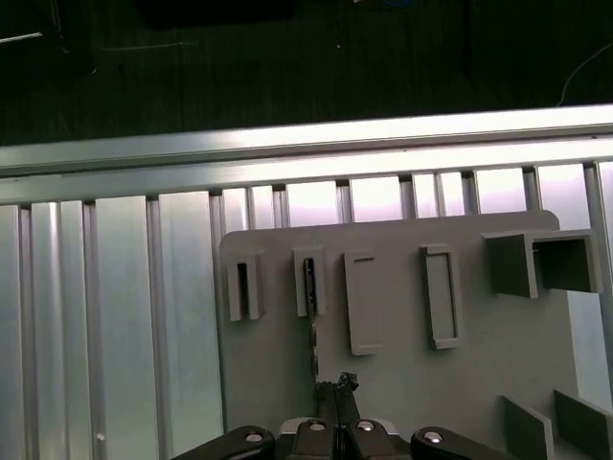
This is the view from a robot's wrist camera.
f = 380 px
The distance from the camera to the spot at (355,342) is 21.3 cm.
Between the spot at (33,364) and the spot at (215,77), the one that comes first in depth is the spot at (33,364).
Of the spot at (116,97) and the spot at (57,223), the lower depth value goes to the spot at (57,223).
